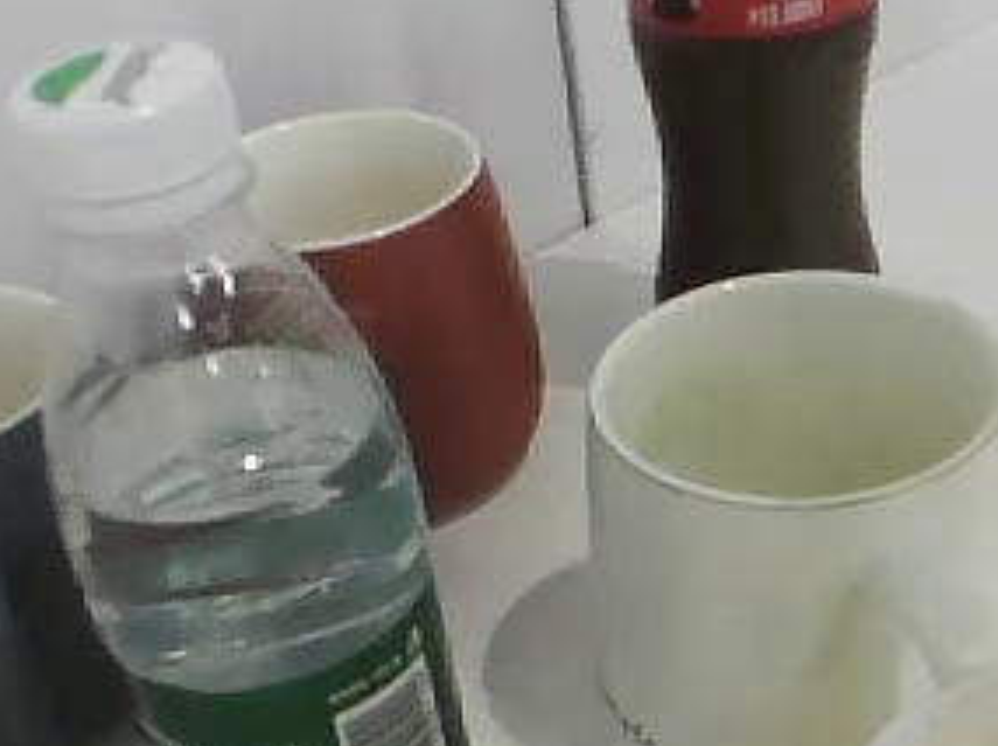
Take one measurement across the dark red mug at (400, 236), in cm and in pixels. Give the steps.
Actual size: about 10.6 cm
Opposite edges: (330, 113), (524, 454)
Size in the image = sqrt((524 - 330)^2 + (454 - 113)^2) = 392 px
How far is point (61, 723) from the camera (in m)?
0.345
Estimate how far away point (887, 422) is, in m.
0.359
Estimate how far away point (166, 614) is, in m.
0.274
